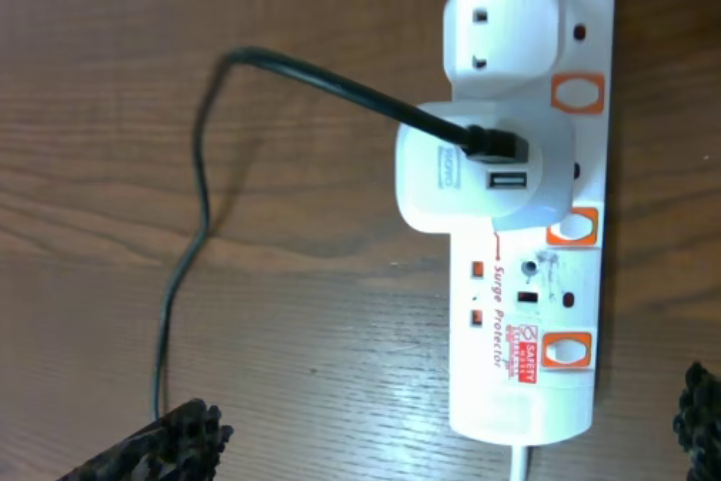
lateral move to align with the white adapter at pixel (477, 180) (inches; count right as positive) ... 0.7
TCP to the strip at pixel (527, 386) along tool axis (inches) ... 3.6
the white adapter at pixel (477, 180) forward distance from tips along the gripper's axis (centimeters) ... 9.5
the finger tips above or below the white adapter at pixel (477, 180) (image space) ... below
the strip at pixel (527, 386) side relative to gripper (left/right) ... right
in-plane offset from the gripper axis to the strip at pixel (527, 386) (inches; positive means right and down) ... [1.7, 2.7]
